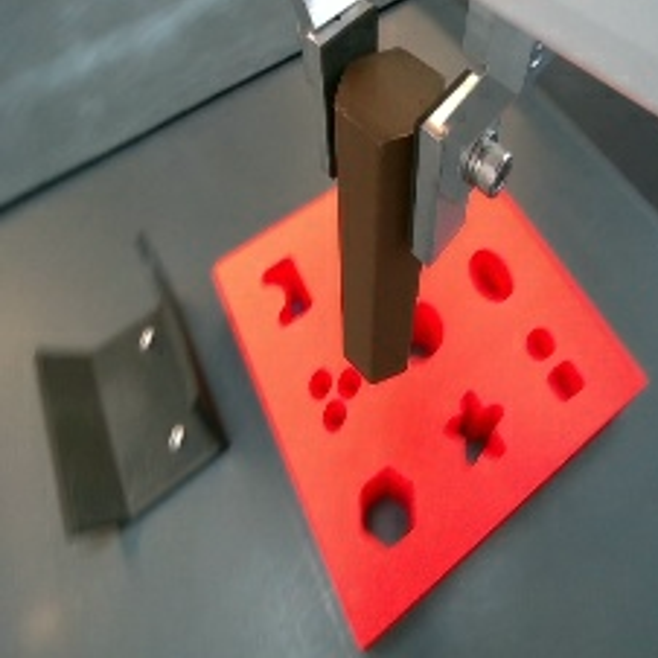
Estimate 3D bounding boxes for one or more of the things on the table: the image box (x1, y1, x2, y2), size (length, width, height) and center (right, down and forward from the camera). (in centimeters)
- black metal bracket: [38, 236, 227, 533], [11.6, 10.6, 6.5], [-14.8, 2.5, 34.6] cm

